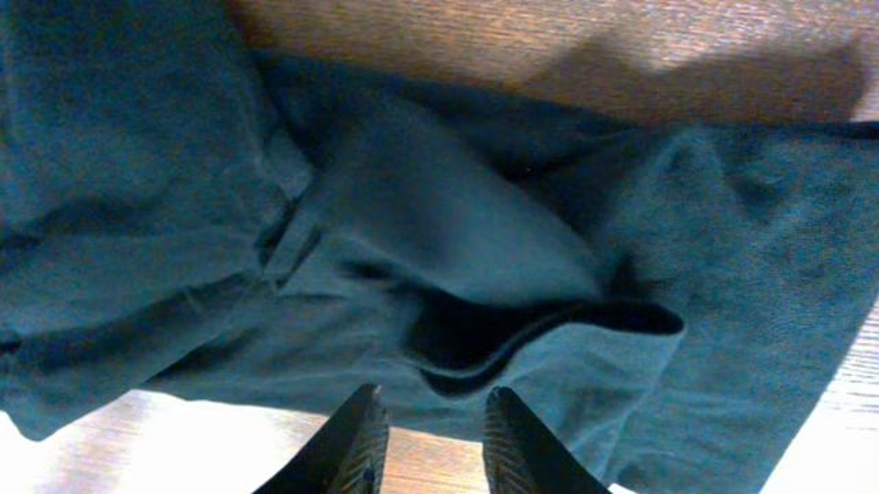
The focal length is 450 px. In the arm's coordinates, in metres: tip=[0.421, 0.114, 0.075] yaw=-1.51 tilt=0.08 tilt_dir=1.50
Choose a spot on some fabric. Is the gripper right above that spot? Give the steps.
Fabric: at (304, 228)
Spot straight below the gripper: (449, 289)
Gap right in the picture ≈ -0.050 m
Gap up in the picture ≈ 0.015 m
Picture right, in the arm's axes = (cos(yaw), sin(yaw)) = (cos(-1.51), sin(-1.51)) = (0.061, -0.998)
Picture up, in the arm's axes = (-sin(yaw), cos(yaw)) = (0.998, 0.061)
Move = gap right × picture right + gap up × picture up = -0.050 × (0.061, -0.998) + 0.015 × (0.998, 0.061) = (0.012, 0.051) m
New position = tip + move = (0.421, 0.114) + (0.012, 0.051) = (0.433, 0.165) m
Distance to move = √(0.012² + 0.051²) = 0.052 m
Lined up (within 0.02 m)? 0.052 ≥ 0.02, so no
